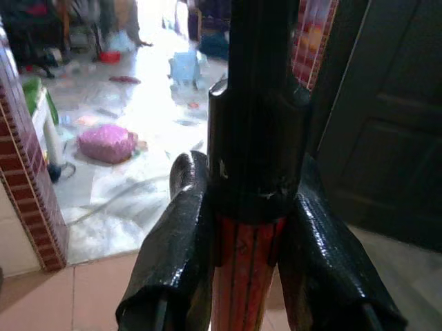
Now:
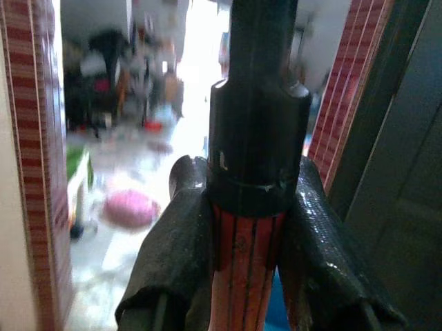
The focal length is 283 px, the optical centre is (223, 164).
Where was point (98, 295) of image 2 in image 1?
[92, 227]
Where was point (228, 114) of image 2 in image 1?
on the gripper
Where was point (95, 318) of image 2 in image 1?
[95, 248]
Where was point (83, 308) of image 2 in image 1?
[80, 240]
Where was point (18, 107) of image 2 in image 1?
out of view
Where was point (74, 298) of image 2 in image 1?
[70, 233]
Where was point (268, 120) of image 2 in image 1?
on the gripper
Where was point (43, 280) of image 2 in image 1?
[33, 218]
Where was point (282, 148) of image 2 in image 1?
on the gripper
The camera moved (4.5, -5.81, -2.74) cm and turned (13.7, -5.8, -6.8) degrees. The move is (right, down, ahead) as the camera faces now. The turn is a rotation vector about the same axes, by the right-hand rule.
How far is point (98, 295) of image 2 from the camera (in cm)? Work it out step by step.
In image 1: (92, 227)
Lens distortion: small
Corrected for the turn = (92, 227) rotated by (-13.7, 5.8, 6.8) degrees = (106, 283)
Disparity in y = 283 - 295 = -12 px
Pixels from centre = 283 - 164 = 119 px
Depth = (focal length × move down - pixels from centre × move ahead) / disparity = (283 × (-5.81) - 119 × (-2.74)) / (-12) = (-1644.23 - (-326.06)) / (-12) = -1318.17 / (-12) = 109.8 cm
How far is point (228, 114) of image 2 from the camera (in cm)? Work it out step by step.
In image 1: it moves with the camera, so can't triangulate
Depth by eye ≈ 6.3 cm
